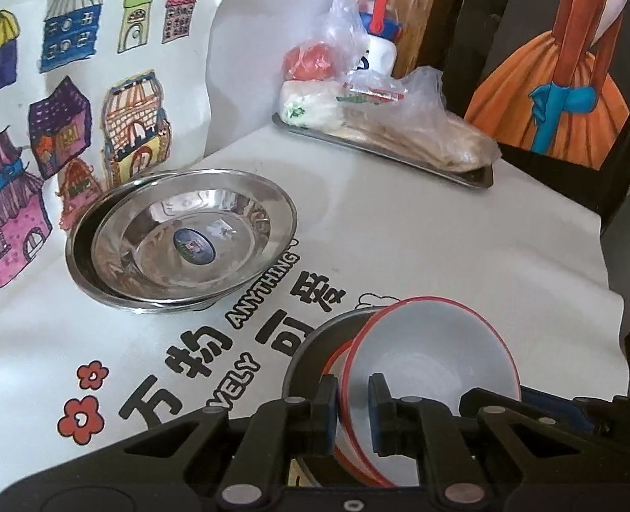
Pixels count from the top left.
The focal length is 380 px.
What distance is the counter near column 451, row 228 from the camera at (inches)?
14.8
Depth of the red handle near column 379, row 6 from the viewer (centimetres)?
46.0
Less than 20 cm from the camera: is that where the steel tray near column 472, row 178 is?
no
